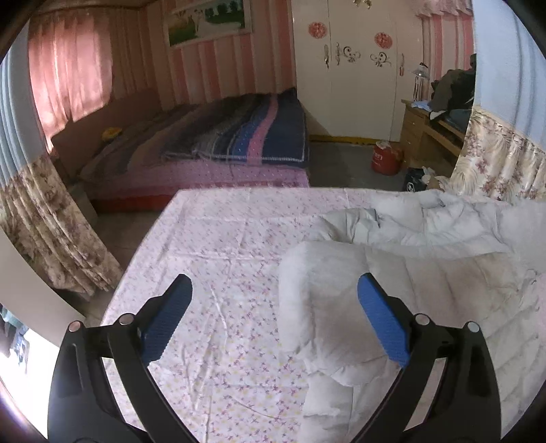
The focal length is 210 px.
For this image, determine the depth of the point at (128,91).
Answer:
79.0 in
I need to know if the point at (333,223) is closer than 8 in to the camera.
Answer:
nope
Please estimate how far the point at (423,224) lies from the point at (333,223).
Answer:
6.3 in
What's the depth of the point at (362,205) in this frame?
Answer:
15.0 in
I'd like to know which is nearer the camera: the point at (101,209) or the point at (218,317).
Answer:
the point at (218,317)
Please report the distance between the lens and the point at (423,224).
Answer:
11.0 in
